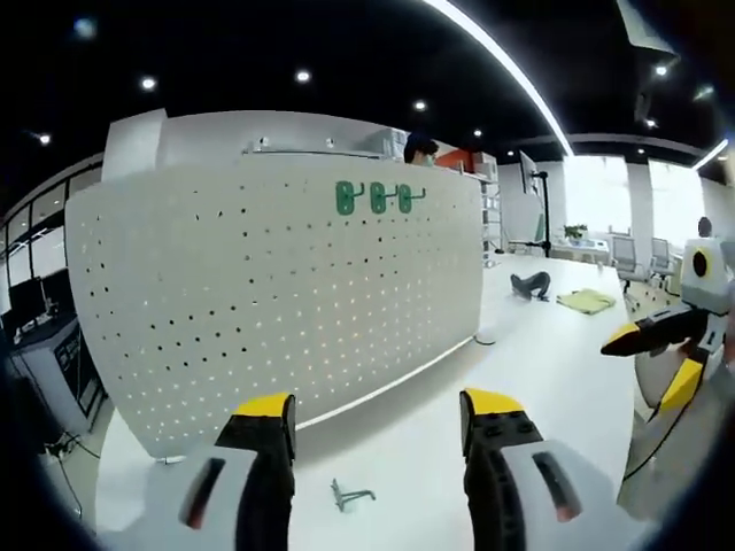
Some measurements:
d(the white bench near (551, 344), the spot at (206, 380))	66.3 cm
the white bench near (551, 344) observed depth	44.8 cm
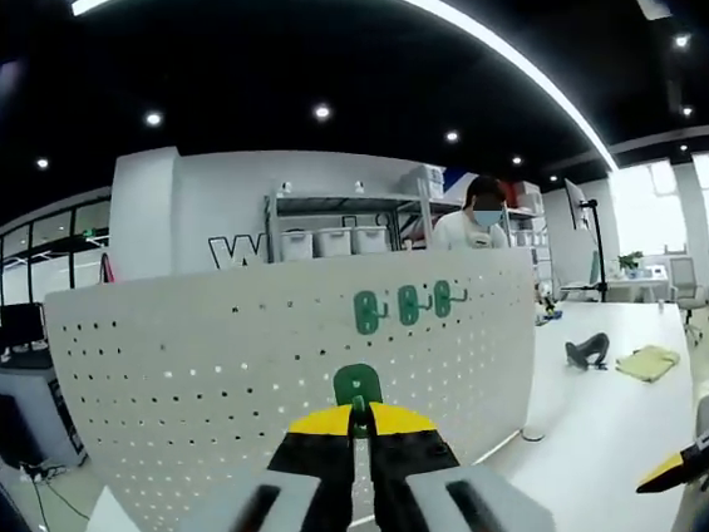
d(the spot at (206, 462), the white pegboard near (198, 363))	11.6 cm
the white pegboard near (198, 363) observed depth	20.0 cm
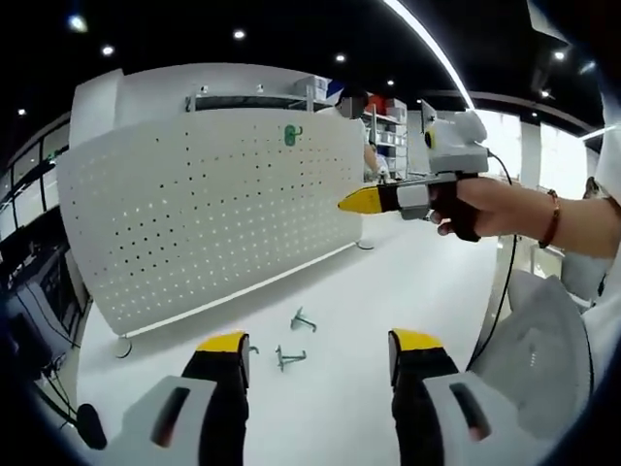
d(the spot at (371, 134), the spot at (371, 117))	33.4 cm
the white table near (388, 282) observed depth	44.1 cm
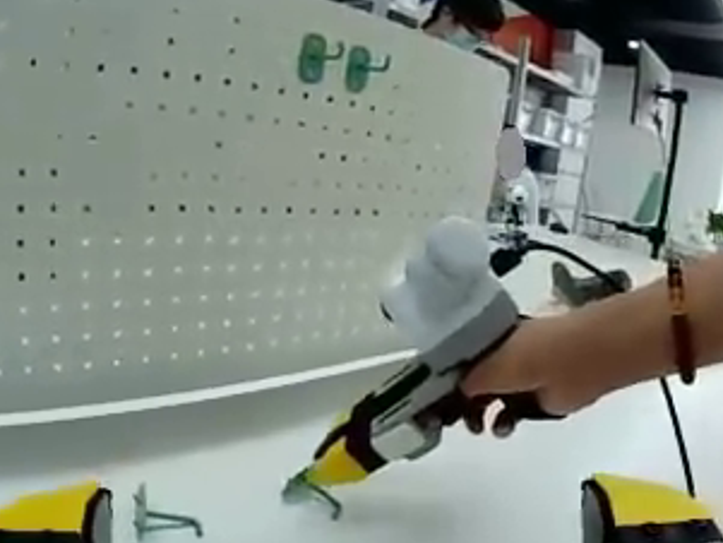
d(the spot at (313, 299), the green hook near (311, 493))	20.2 cm
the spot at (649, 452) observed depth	45.0 cm
